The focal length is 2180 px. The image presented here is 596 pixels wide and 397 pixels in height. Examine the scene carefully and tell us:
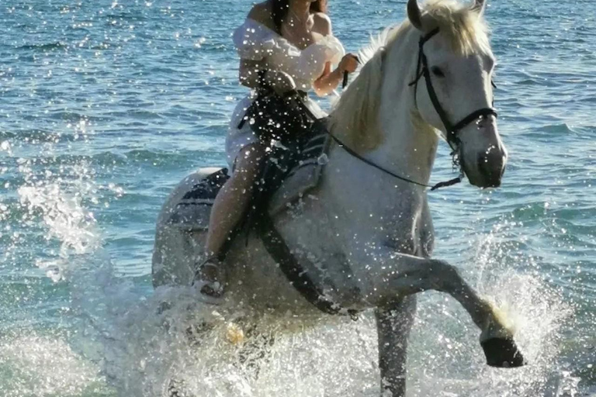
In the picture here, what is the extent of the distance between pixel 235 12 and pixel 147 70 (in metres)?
15.8

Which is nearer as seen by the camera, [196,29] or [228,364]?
[228,364]

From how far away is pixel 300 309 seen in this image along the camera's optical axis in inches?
432

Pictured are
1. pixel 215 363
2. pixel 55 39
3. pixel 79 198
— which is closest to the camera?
pixel 215 363

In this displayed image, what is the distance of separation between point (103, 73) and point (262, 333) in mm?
24000

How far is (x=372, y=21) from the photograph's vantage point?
46.2 meters

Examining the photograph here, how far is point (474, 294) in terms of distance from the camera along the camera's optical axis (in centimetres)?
936

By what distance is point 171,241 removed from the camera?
1209 cm

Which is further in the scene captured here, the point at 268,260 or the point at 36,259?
the point at 36,259

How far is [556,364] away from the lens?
549 inches

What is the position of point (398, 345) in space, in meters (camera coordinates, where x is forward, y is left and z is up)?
(10.49, -0.48, -0.71)

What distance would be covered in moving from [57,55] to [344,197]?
2909 cm

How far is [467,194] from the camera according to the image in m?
21.0

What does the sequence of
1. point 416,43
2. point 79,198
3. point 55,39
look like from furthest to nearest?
point 55,39 → point 79,198 → point 416,43

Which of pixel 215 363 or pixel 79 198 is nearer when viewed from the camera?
pixel 215 363

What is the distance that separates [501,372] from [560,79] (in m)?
20.9

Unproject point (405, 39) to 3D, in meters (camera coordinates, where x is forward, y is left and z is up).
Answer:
(10.10, -0.50, 0.74)

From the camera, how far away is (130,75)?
115ft

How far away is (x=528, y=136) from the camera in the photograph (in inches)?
1006

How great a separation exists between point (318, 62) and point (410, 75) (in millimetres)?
1307

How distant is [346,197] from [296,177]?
1.55 ft

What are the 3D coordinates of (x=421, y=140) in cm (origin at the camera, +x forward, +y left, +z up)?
(1012, -57, 27)

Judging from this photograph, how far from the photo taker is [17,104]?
1168 inches
